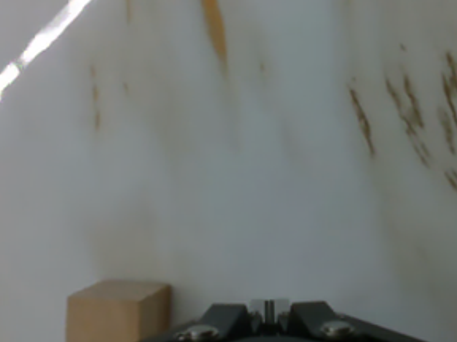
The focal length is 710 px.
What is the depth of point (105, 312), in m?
0.267
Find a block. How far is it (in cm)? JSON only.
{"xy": [119, 311], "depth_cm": 26.6}
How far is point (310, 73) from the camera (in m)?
0.288
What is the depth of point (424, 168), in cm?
27.6
